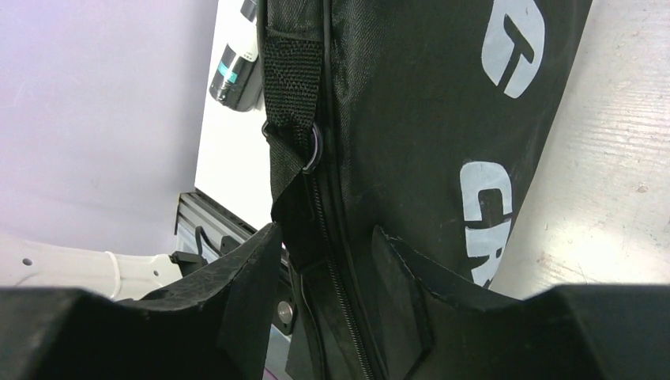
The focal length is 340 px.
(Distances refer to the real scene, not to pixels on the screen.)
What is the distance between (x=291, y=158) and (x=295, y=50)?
0.036 meters

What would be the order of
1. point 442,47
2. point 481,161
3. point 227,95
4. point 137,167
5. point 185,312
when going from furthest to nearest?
point 137,167
point 227,95
point 481,161
point 442,47
point 185,312

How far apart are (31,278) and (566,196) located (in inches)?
16.11

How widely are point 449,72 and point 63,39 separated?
1.914ft

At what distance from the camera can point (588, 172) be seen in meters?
0.236

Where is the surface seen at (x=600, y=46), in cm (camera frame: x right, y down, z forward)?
(18.4, -9.8, 23.2)

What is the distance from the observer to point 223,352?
2.60 inches

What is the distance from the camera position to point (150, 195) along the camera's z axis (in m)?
0.657

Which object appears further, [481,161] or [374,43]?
[481,161]

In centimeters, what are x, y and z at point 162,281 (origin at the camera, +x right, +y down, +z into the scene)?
(-18.8, 10.2, 37.7)

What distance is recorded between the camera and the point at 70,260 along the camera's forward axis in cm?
30.2

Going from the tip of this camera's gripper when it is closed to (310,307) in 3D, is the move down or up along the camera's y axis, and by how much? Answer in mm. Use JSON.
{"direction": "down", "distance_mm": 34}

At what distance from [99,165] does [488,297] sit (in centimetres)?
66.2

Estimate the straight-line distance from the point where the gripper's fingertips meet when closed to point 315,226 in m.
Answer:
0.020

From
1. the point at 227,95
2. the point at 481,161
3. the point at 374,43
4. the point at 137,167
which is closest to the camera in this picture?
the point at 374,43

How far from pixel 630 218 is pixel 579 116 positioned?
2.96 inches

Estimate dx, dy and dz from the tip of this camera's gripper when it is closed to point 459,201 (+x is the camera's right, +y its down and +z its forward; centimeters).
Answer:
(7.0, -1.2, 3.1)

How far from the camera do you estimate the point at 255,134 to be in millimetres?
511

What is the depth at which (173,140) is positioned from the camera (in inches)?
25.66

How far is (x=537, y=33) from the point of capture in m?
0.175

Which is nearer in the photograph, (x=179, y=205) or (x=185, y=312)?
(x=185, y=312)

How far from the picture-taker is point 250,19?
0.420 metres

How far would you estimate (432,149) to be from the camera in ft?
0.500

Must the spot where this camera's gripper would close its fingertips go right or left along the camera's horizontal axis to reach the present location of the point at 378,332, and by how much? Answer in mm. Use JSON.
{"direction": "right", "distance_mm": 22}

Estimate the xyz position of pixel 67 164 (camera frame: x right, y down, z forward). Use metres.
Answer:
(-0.423, -0.040, 0.541)

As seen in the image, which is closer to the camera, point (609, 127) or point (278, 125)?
point (278, 125)

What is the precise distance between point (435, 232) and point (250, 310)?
11.1cm
